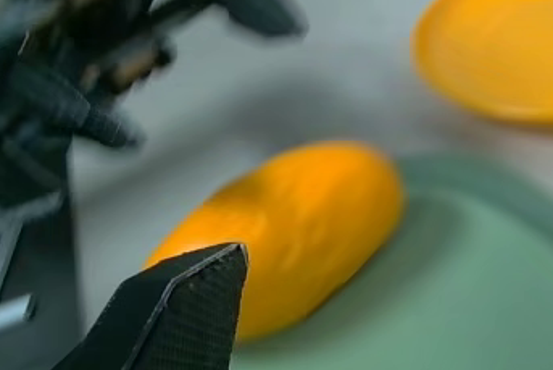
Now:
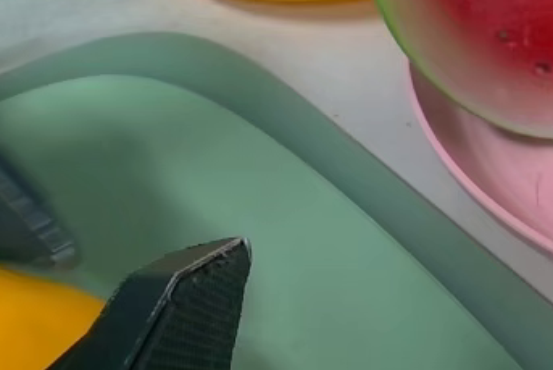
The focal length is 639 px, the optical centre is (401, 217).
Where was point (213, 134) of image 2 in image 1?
[489, 237]
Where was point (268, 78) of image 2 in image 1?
[533, 190]
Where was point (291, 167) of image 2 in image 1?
out of view
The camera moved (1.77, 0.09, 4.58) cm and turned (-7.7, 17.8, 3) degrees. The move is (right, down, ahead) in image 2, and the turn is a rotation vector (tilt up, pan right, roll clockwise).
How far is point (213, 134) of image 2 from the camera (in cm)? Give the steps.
Same point in image 1: (489, 237)
Lens distortion: small
Corrected for the turn = (489, 237) rotated by (7.7, -17.8, -3) degrees = (287, 151)
Parallax in x = 287 - 213 = 74 px
Pixels from centre = 287 - 401 = -114 px
Depth = (focal length * move right - pixels from centre * move ahead) / parallax = (639 * 1.77 - (-114) * 4.58) / 74 = (1131.03 - (-522.12)) / 74 = 1653.15 / 74 = 22.3 cm
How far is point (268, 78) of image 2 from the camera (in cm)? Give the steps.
Same point in image 1: (533, 190)
Lens distortion: small
Corrected for the turn = (533, 190) rotated by (7.7, -17.8, -3) degrees = (329, 102)
Parallax in x = 329 - 268 = 61 px
Pixels from centre = 329 - 401 = -72 px
Depth = (focal length * move right - pixels from centre * move ahead) / parallax = (639 * 1.77 - (-72) * 4.58) / 61 = (1131.03 - (-329.76)) / 61 = 1460.79 / 61 = 23.9 cm
